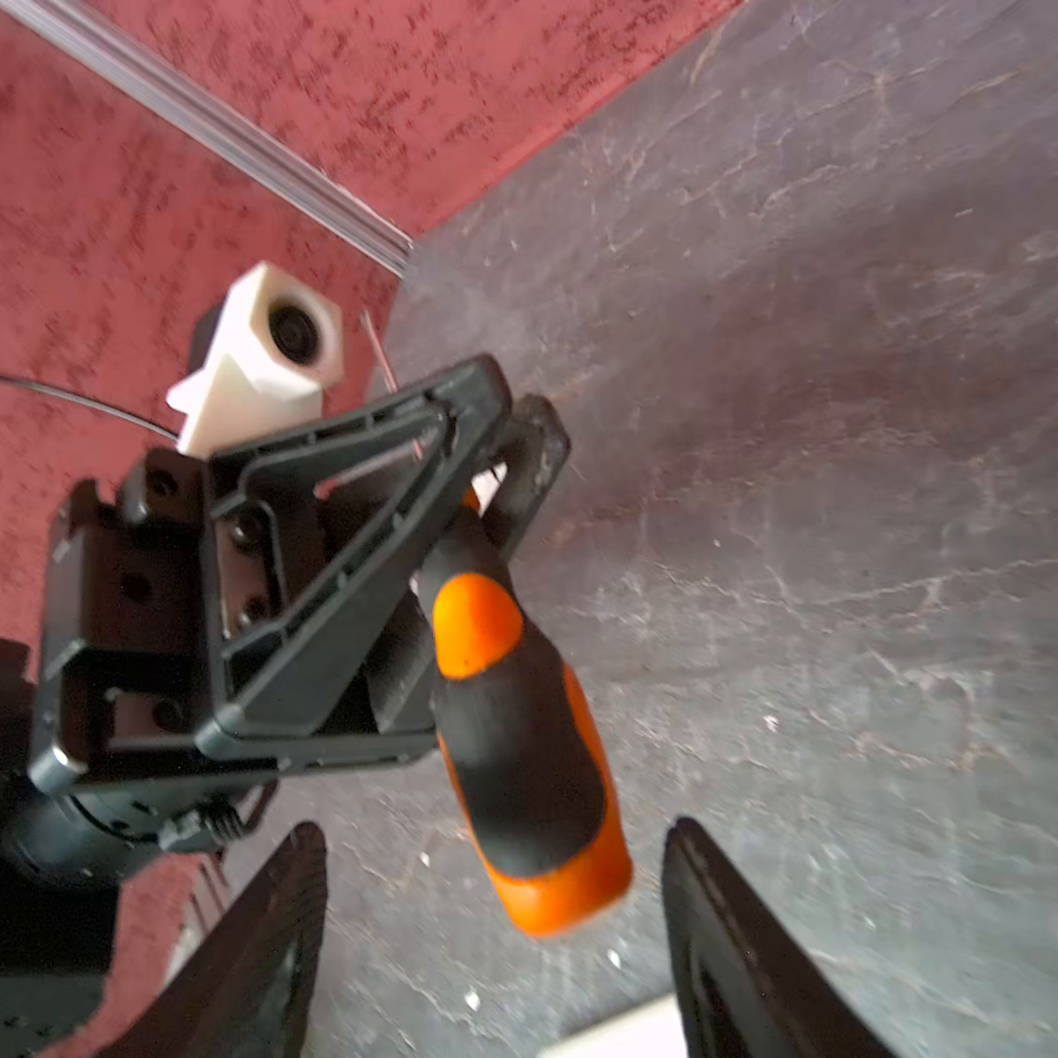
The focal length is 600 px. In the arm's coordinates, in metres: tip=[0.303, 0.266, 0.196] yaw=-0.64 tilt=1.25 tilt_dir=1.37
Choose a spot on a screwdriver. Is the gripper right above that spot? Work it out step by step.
Screwdriver: pixel (521, 733)
Where the gripper would land: (479, 853)
Gap right in the image ≈ 0.013 m
Gap up in the image ≈ 0.014 m
Image right, in the arm's axes = (cos(yaw), sin(yaw)) = (cos(-0.64), sin(-0.64)) = (0.802, -0.597)
Image up, in the arm's axes = (-sin(yaw), cos(yaw)) = (0.597, 0.802)
Move = gap right · image right + gap up · image up = 0.013 · (0.802, -0.597) + 0.014 · (0.597, 0.802) = (0.019, 0.003) m
New position = tip + move = (0.303, 0.266) + (0.019, 0.003) = (0.322, 0.269) m
Distance to move = √(0.019² + 0.003²) = 0.019 m
Lined up (within 0.02 m)? 0.019 < 0.02, so yes
